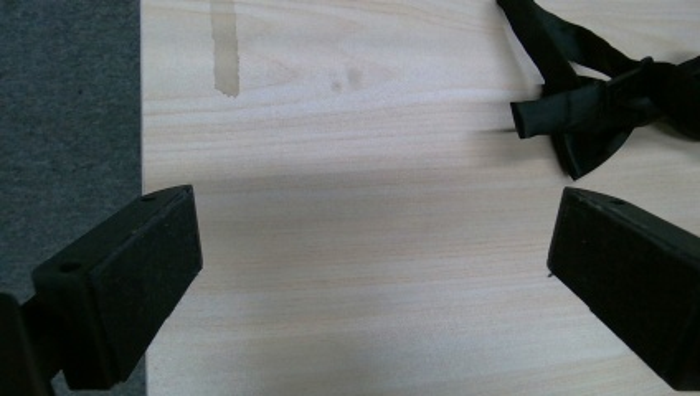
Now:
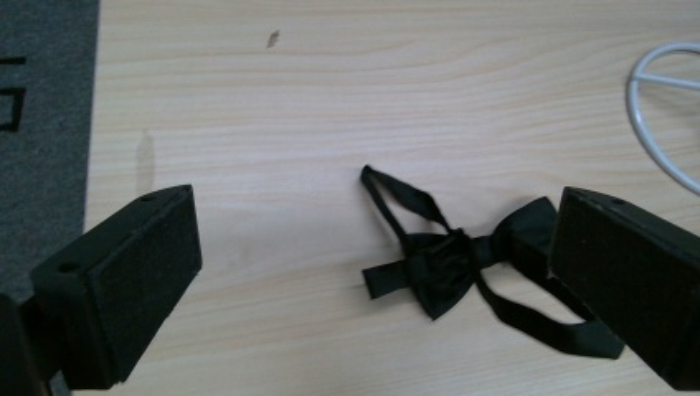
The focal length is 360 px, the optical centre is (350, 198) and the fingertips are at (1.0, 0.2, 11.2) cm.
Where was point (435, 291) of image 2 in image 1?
[584, 143]
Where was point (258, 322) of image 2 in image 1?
[370, 160]
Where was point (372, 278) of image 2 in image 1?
[523, 113]
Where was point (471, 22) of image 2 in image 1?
out of view
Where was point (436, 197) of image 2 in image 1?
[594, 31]
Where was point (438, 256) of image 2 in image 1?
[612, 92]
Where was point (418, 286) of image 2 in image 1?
[563, 135]
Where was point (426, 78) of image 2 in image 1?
out of view
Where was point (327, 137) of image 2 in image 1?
out of view
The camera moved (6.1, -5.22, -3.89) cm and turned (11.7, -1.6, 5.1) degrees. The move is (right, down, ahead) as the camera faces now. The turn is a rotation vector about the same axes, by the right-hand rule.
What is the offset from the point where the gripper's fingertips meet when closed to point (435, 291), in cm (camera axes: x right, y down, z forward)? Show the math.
Match in image 1: (584, 143)
Lens distortion: small
Corrected for the turn = (584, 143) rotated by (-11.7, 1.6, -5.1) degrees = (592, 195)
Parallax in x = 592 − 435 = 157 px
Pixels from centre = 592 − 350 = 242 px
Depth = (focal length × move right − pixels from centre × move ahead) ÷ parallax = (360 × 6.1 − 242 × (-3.89)) ÷ 157 = (2196 − (-941.38)) ÷ 157 = 3137.38 ÷ 157 = 20.0 cm
Right of the camera = (x − centre x) × depth ÷ focal length = (435 − 350) × 20.0 ÷ 360 = 4.7 cm
Down from the camera = (y − centre y) × depth ÷ focal length = (291 − 198) × 20.0 ÷ 360 = 5.2 cm
From the fingertips = (right, down, depth) − fingertips = (4.7, 5.2, 20.0) − (1.0, 0.2, 11.2) = (3.7, 5.0, 8.8) cm
Between the fingers? no
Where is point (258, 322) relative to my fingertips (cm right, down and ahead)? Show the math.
Match in image 1: (370, 160)
Lens distortion: small
Corrected for the turn = (370, 160) rotated by (-11.7, 1.6, -5.1) degrees = (380, 232)
Parallax in x = 380 − 258 = 122 px
Pixels from centre = 380 − 350 = 30 px
Depth = (focal length × move right − pixels from centre × move ahead) ÷ parallax = (360 × 6.1 − 30 × (-3.89)) ÷ 122 = (2196 − (-116.7)) ÷ 122 = 2312.7 ÷ 122 = 19.0 cm
Right of the camera = (x − centre x) × depth ÷ focal length = (258 − 350) × 19.0 ÷ 360 = -4.9 cm
Down from the camera = (y − centre y) × depth ÷ focal length = (322 − 198) × 19.0 ÷ 360 = 6.5 cm
From the fingertips = (right, down, depth) − fingertips = (-4.9, 6.5, 19.0) − (1.0, 0.2, 11.2) = (-5.9, 6.3, 7.8) cm
Between the fingers? no
